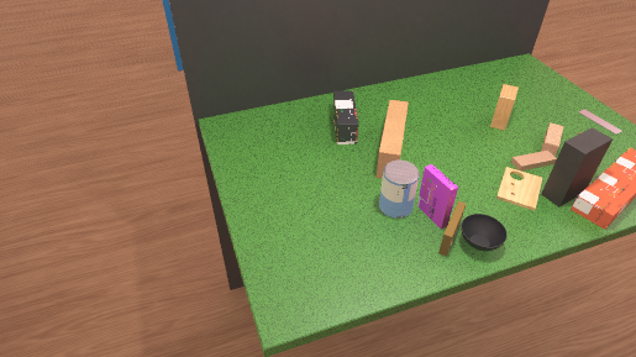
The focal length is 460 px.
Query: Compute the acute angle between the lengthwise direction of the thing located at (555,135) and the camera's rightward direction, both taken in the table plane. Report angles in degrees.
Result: 62°
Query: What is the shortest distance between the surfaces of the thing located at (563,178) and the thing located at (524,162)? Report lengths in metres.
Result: 0.06 m
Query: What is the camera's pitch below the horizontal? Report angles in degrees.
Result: 43°
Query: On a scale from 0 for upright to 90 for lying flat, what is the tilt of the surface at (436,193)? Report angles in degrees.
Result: 0°
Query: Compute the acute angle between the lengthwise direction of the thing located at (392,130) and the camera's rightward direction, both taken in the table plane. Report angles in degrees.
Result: 77°
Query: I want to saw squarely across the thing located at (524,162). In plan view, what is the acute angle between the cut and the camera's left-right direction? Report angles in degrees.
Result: 74°
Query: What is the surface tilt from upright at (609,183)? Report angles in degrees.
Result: 90°
